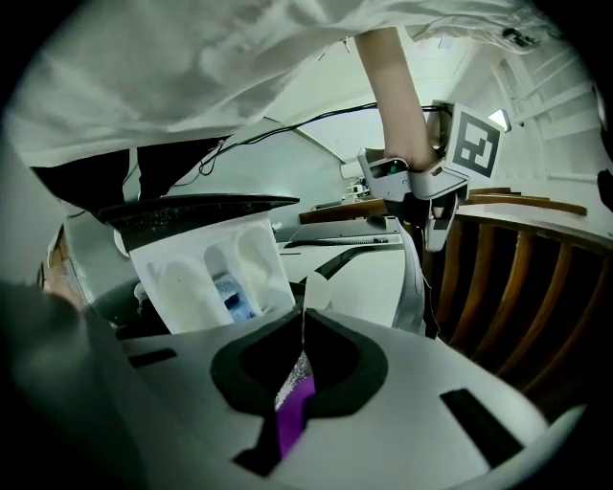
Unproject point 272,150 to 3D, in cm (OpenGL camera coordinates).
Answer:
(-40.6, 107.2, -155.0)

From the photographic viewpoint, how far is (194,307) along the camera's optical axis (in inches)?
5.09

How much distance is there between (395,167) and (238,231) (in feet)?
0.65

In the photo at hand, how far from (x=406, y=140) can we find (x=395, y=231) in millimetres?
546

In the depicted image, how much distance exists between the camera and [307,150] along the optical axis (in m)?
2.09

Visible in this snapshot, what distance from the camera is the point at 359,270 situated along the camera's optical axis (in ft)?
1.58

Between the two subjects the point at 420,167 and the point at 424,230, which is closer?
the point at 420,167

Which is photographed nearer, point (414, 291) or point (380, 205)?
point (414, 291)

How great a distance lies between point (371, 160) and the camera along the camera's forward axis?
0.491 ft

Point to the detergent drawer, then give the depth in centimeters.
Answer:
(213, 272), 15.0 centimeters

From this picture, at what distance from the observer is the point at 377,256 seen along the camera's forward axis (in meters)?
0.50

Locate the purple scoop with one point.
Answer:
(290, 419)

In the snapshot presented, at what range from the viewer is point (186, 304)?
4.90 inches

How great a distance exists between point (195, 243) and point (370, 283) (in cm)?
45.7

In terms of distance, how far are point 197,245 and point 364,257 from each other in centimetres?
50.9

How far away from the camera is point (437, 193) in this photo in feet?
0.37

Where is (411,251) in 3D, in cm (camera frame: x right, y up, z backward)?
(39.4, -4.2, -47.2)

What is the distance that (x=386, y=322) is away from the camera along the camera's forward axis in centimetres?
35.3

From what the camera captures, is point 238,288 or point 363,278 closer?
point 238,288
